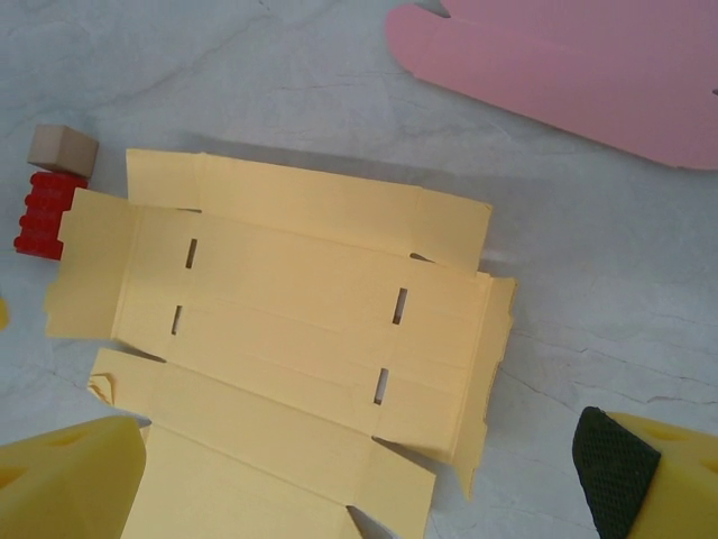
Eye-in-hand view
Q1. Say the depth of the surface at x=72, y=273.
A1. about 274 mm

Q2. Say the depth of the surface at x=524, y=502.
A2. about 214 mm

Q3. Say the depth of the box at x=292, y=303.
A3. about 263 mm

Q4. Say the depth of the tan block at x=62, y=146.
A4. about 314 mm

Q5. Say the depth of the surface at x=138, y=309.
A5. about 298 mm

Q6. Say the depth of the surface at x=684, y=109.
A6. about 217 mm

